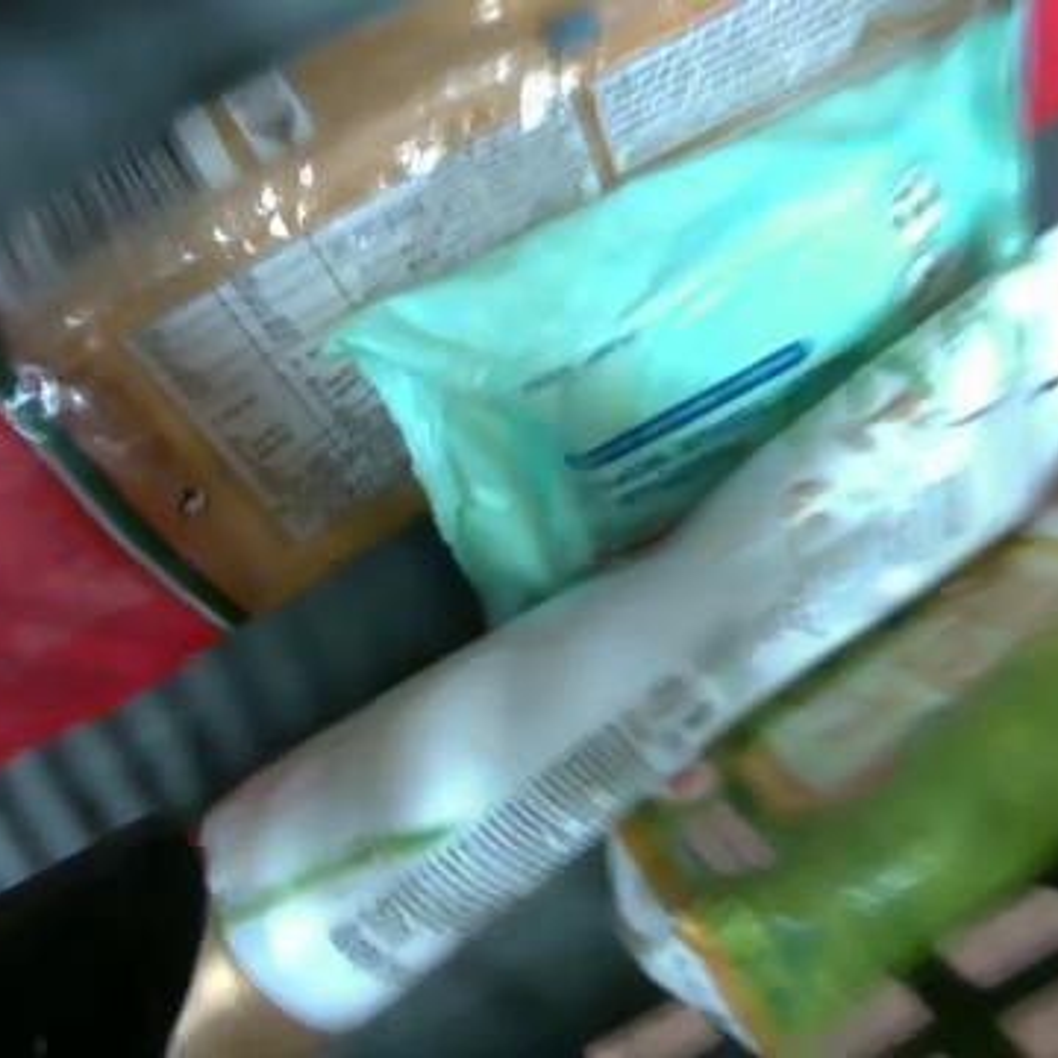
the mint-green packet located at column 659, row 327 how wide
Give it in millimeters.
51mm.
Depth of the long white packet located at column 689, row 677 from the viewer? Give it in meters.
0.166m.
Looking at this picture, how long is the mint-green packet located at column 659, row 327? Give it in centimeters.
13.1cm.
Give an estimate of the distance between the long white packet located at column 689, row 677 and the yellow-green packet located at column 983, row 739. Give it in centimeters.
5.7cm.
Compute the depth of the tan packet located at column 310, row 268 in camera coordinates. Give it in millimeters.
158mm.
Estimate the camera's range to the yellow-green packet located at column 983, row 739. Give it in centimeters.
17.5cm.
